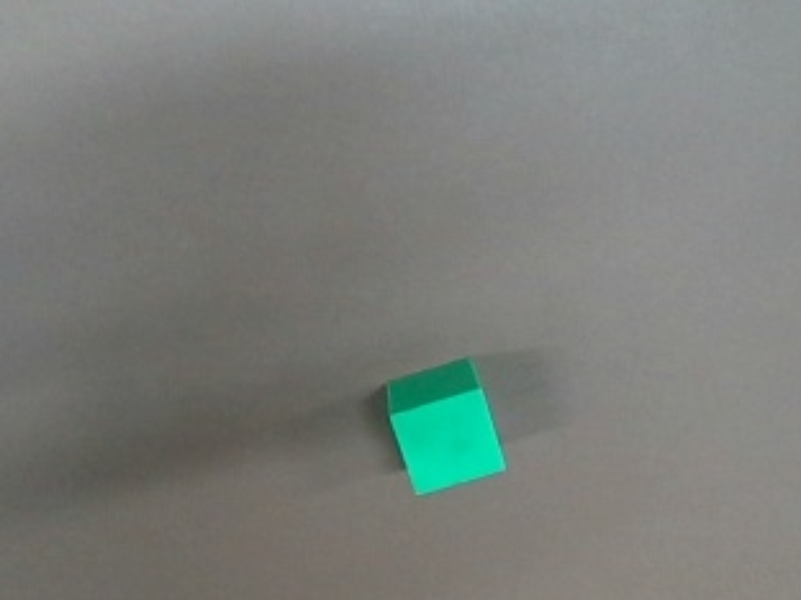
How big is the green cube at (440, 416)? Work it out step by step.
Physical size ~ 4.5 cm
Edges: (426, 372), (461, 482)
Apparent size = sqrt((461 - 426)**2 + (482 - 372)**2) = 115 px
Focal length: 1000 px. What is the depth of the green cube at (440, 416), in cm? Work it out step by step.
Depth = focal length * physical size / apparent size = 1000 * 4.5 / 115 = 39.1 cm
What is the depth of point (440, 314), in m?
0.390
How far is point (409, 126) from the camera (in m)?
0.365
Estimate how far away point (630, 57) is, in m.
0.356
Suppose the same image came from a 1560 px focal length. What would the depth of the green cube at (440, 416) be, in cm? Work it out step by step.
Depth = focal length * physical size / apparent size = 1560 * 4.5 / 115 = 61.0 cm
